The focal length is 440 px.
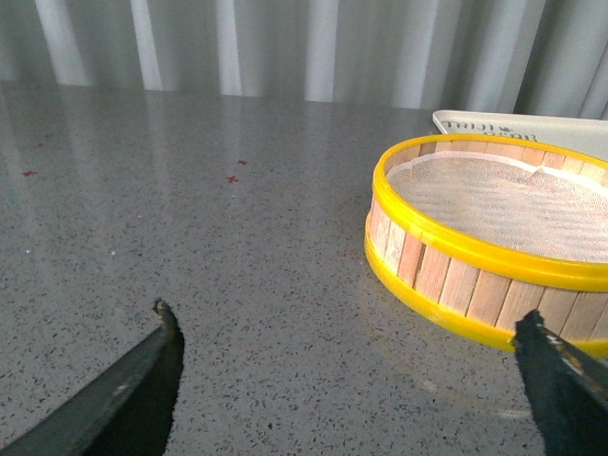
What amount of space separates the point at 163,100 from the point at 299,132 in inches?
10.27

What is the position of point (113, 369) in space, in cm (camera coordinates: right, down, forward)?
(-3.5, 2.6, 7.8)

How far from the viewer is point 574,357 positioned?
82mm

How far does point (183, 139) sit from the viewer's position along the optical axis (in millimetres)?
564

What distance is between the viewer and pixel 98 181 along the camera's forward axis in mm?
441

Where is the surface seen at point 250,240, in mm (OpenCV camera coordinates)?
(-44, 10, 357)

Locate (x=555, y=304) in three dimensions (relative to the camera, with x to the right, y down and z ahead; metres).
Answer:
(0.141, 0.042, 0.240)

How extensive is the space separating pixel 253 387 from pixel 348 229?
0.184 metres

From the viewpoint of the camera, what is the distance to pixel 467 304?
0.261m

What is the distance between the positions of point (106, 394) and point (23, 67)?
35.65 inches

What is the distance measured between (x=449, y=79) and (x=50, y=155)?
0.604 metres

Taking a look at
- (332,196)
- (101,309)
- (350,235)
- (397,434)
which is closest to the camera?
(397,434)

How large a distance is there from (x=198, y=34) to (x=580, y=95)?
0.633 m

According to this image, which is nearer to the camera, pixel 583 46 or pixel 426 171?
pixel 426 171

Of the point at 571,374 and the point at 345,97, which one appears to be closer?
the point at 571,374

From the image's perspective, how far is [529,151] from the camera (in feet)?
1.320

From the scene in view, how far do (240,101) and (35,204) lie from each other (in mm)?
427

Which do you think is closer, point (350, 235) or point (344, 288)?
point (344, 288)

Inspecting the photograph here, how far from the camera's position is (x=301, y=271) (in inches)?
12.76

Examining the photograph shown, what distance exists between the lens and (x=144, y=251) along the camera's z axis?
0.335 metres

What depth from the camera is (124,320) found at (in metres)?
0.268

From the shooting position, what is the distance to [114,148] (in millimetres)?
523

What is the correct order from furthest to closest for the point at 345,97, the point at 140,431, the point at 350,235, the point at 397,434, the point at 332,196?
the point at 345,97 → the point at 332,196 → the point at 350,235 → the point at 397,434 → the point at 140,431
